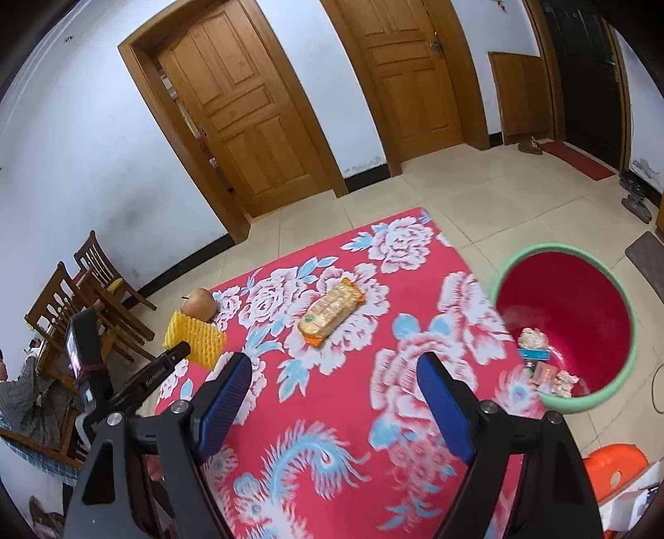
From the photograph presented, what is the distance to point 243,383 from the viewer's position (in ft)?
0.337

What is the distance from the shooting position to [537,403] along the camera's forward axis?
0.168 metres

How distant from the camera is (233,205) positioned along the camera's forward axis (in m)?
1.913

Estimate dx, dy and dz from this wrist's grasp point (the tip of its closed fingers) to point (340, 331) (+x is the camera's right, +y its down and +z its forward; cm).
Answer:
(0.8, 2.0, 19.7)

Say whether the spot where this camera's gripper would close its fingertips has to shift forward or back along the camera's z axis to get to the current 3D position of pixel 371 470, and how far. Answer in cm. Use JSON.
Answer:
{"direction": "forward", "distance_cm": 6.6}

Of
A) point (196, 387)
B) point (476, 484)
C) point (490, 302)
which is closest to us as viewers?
point (476, 484)

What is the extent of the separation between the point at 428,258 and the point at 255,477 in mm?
369

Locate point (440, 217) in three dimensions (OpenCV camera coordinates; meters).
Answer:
(0.595, -0.389, 1.276)

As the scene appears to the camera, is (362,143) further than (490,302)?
Yes

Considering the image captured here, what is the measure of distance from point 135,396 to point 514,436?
0.244 meters

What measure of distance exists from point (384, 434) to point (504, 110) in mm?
2452

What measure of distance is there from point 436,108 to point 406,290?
2.131 metres

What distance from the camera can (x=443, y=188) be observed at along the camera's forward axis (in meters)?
1.455

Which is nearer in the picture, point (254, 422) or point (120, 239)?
point (254, 422)

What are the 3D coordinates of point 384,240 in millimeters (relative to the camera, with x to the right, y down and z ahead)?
(86, -80, 418)

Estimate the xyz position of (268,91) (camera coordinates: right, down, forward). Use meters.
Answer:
(-0.460, -1.415, 1.389)

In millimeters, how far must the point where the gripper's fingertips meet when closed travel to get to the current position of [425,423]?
152

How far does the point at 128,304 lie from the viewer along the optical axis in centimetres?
211.5

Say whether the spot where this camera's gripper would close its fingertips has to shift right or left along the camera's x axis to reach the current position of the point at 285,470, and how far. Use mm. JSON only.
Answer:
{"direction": "left", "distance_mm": 52}

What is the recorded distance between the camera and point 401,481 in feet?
0.582

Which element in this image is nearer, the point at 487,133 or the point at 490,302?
the point at 490,302

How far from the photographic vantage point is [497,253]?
970 millimetres

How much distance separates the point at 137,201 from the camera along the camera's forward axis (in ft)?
4.967

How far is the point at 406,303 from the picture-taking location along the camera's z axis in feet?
1.034

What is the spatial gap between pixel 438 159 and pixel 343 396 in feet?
6.859

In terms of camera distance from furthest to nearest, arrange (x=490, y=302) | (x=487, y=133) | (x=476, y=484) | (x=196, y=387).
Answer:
(x=487, y=133) > (x=196, y=387) > (x=490, y=302) > (x=476, y=484)

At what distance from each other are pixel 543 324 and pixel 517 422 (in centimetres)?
48.9
